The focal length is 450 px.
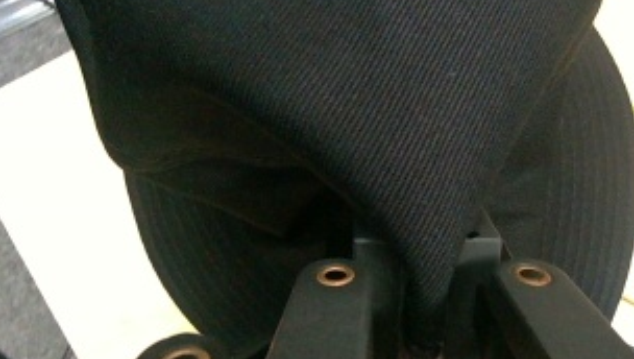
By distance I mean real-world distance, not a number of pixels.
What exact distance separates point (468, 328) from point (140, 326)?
28.2 centimetres

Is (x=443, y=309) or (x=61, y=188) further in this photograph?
(x=61, y=188)

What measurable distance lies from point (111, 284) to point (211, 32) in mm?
287

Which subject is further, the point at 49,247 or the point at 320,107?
the point at 49,247

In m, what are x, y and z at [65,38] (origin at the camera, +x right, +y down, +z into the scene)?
(-0.589, -0.332, 1.140)

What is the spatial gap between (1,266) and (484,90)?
1.116 metres

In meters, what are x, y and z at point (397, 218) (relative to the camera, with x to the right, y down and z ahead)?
(0.014, 0.007, 0.076)

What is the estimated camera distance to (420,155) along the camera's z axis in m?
0.075

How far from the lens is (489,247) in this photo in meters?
0.081

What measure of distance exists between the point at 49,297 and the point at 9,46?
1051 millimetres

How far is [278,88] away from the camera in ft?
0.255

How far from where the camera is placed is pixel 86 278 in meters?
0.326

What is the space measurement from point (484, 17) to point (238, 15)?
43 millimetres

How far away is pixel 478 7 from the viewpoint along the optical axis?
0.077 meters

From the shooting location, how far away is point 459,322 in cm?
8.3

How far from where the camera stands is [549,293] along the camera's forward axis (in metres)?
0.068

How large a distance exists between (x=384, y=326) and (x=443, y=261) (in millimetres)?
17

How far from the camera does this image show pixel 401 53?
0.248ft

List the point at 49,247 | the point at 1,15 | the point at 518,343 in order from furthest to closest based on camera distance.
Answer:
the point at 1,15 > the point at 49,247 > the point at 518,343

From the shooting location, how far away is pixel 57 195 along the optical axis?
345 mm

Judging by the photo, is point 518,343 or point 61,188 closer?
point 518,343

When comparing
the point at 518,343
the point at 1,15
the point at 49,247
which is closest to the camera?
the point at 518,343

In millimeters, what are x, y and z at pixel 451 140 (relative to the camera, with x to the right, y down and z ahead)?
(23, -7, 76)
